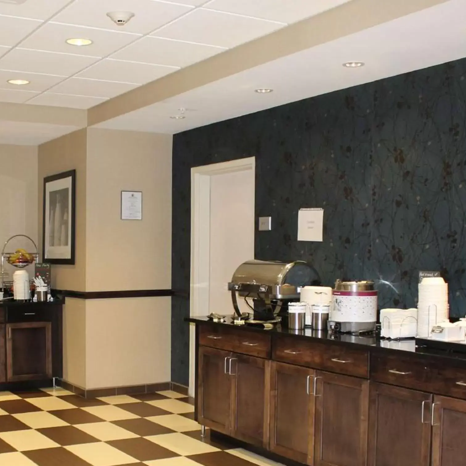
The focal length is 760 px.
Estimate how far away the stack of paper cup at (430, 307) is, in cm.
414.8
